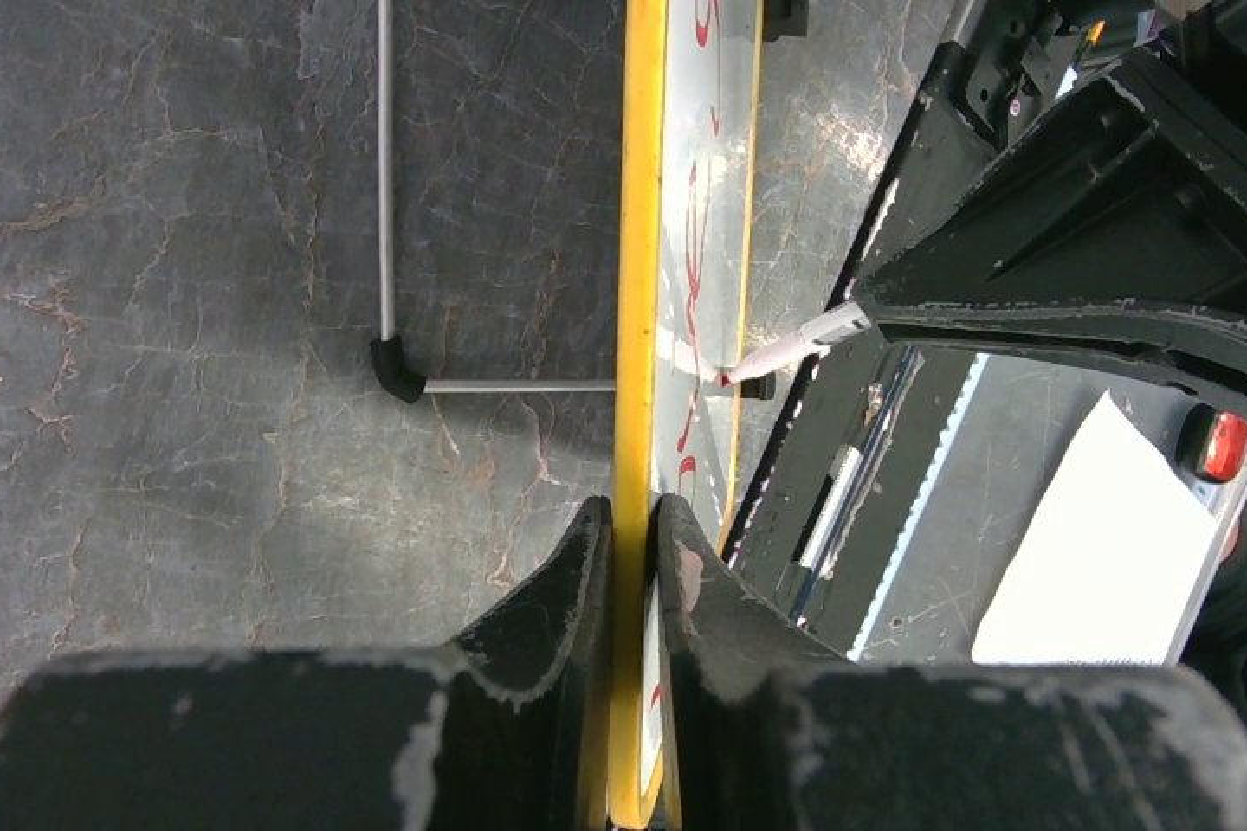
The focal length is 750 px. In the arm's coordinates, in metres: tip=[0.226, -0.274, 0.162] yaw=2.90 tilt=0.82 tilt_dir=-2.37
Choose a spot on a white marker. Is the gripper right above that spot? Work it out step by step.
White marker: at (844, 321)
Going straight down, the gripper lands at: (436, 393)
Gap right in the image: about 0.095 m
Gap up in the image: about 0.030 m
Image right, in the arm's axes = (cos(yaw), sin(yaw)) = (cos(2.90), sin(2.90)) = (-0.971, 0.239)
Image up, in the arm's axes = (-sin(yaw), cos(yaw)) = (-0.239, -0.971)
Move = gap right * image right + gap up * image up = 0.095 * (-0.971, 0.239) + 0.030 * (-0.239, -0.971) = (-0.099, -0.006) m
Goal = tip + move = (0.226, -0.274) + (-0.099, -0.006) = (0.127, -0.280) m
Distance to move = sqrt((-0.099)^2 + (-0.006)^2) = 0.099 m
Lined up (within 0.02 m)? 0.099 >= 0.02, so no
